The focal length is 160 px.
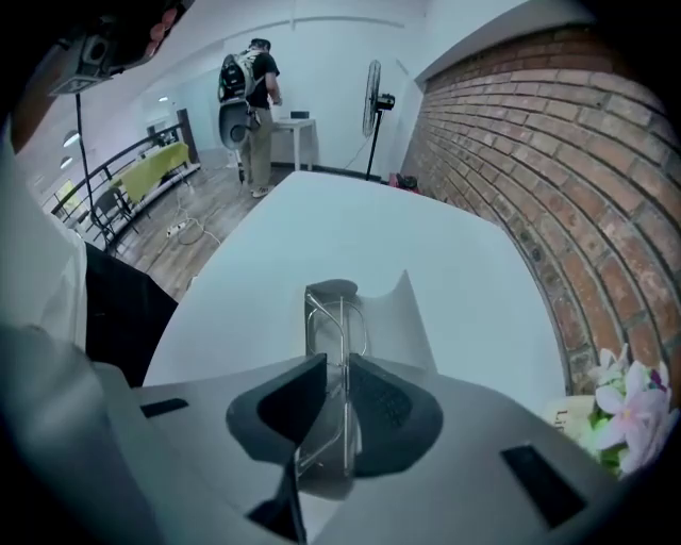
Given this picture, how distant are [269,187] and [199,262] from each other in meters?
1.126

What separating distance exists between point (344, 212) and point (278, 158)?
261.1cm

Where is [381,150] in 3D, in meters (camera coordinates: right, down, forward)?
(0.527, -1.563, 1.734)

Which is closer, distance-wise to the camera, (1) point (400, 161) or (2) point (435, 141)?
(2) point (435, 141)

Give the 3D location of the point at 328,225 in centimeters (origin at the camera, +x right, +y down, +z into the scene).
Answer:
(-1.7, -6.9, 22.8)

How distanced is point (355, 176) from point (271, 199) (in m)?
2.268

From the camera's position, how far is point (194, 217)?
130.8 centimetres

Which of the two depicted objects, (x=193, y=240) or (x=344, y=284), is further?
(x=193, y=240)

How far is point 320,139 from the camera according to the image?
1778 millimetres

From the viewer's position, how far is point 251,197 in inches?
61.35

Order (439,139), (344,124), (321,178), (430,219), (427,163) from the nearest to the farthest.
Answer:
1. (430,219)
2. (321,178)
3. (439,139)
4. (427,163)
5. (344,124)

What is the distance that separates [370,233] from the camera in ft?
0.742

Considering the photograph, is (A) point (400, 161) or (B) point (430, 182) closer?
(B) point (430, 182)

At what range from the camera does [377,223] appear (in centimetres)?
24.5

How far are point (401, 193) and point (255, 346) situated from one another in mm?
385

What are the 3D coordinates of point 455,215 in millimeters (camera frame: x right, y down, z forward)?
(266, -132, 312)

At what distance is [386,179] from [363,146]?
0.553 metres

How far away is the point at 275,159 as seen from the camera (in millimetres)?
2064

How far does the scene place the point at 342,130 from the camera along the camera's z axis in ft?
5.369

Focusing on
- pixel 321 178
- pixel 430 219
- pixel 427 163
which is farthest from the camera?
pixel 427 163

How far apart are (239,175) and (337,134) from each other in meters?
1.432

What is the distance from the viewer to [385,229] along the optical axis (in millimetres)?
237

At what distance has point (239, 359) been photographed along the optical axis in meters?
0.119
